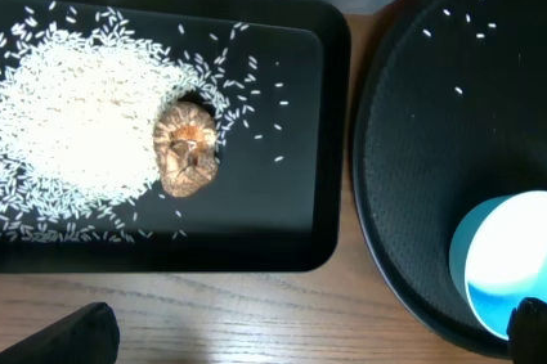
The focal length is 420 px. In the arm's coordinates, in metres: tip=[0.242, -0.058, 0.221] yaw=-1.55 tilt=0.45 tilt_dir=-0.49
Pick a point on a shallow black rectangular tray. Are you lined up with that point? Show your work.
Shallow black rectangular tray: pixel (261, 219)
Going straight down, the gripper lands at: (243, 199)
Gap right in the picture ≈ 0.014 m
Gap up in the picture ≈ -0.015 m
Picture right, in the arm's axes = (cos(yaw), sin(yaw)) = (cos(-1.55), sin(-1.55)) = (0.021, -1.000)
Picture up, in the arm's axes = (-sin(yaw), cos(yaw)) = (1.000, 0.021)
Move = gap right × picture right + gap up × picture up = 0.014 × (0.021, -1.000) + (-0.015) × (1.000, 0.021) = (-0.015, -0.014) m
Target = tip + move = (0.242, -0.058) + (-0.015, -0.014) = (0.227, -0.072) m
Length of the move = √((-0.015)² + (-0.014)²) = 0.021 m
Lined up (within 0.02 m)? 0.021 ≥ 0.02, so no
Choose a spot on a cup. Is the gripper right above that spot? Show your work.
Cup: pixel (524, 247)
Going straight down, the gripper lands at: (243, 199)
Gap right in the picture ≈ 0.239 m
Gap up in the picture ≈ -0.045 m
Picture right, in the arm's axes = (cos(yaw), sin(yaw)) = (cos(-1.55), sin(-1.55)) = (0.021, -1.000)
Picture up, in the arm's axes = (-sin(yaw), cos(yaw)) = (1.000, 0.021)
Move = gap right × picture right + gap up × picture up = 0.239 × (0.021, -1.000) + (-0.045) × (1.000, 0.021) = (-0.040, -0.240) m
Target = tip + move = (0.242, -0.058) + (-0.040, -0.240) = (0.202, -0.298) m
Length of the move = √((-0.040)² + (-0.240)²) = 0.243 m
Lined up (within 0.02 m)? 0.243 ≥ 0.02, so no
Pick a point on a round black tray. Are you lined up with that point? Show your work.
Round black tray: pixel (515, 111)
Going straight down, the gripper lands at: (243, 199)
Gap right in the picture ≈ 0.232 m
Gap up in the picture ≈ 0.073 m
Picture right, in the arm's axes = (cos(yaw), sin(yaw)) = (cos(-1.55), sin(-1.55)) = (0.021, -1.000)
Picture up, in the arm's axes = (-sin(yaw), cos(yaw)) = (1.000, 0.021)
Move = gap right × picture right + gap up × picture up = 0.232 × (0.021, -1.000) + 0.073 × (1.000, 0.021) = (0.078, -0.230) m
Target = tip + move = (0.242, -0.058) + (0.078, -0.230) = (0.320, -0.288) m
Length of the move = √(0.078² + (-0.230)²) = 0.243 m
Lined up (within 0.02 m)? 0.243 ≥ 0.02, so no
